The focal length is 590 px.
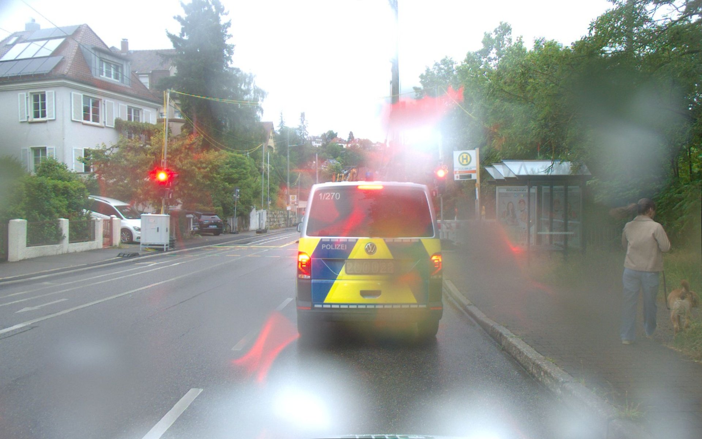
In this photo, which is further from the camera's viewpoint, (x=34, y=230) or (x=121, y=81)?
(x=121, y=81)

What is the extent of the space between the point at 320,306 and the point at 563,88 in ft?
29.9

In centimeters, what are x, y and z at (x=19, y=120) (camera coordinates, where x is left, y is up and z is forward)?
(1974, 534, 3453)

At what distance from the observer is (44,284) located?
506 inches

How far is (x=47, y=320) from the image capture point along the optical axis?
27.5 feet

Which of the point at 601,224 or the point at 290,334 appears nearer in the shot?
the point at 290,334

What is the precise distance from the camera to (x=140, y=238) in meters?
26.3

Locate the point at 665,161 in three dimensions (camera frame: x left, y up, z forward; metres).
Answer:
(-9.56, 1.60, 18.27)

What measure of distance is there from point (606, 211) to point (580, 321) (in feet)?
50.3

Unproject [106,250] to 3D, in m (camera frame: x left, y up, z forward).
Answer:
(9.09, -1.21, 21.46)

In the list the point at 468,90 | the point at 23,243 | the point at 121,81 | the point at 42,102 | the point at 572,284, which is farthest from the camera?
the point at 121,81

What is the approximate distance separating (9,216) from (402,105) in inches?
1752

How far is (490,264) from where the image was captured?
16.6m

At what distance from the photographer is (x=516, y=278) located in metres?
13.4

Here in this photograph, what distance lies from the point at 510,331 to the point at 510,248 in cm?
1210

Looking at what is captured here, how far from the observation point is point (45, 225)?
18.8 meters

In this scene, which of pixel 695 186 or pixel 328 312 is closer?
pixel 328 312

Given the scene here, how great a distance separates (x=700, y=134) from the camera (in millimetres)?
13008

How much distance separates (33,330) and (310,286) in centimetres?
380

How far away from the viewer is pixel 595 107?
14.1m

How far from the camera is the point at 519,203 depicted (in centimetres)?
1906

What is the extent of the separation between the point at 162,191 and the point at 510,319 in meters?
17.7

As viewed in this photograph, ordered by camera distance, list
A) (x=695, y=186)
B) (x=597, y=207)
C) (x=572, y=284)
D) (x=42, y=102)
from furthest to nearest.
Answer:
(x=42, y=102) → (x=597, y=207) → (x=695, y=186) → (x=572, y=284)
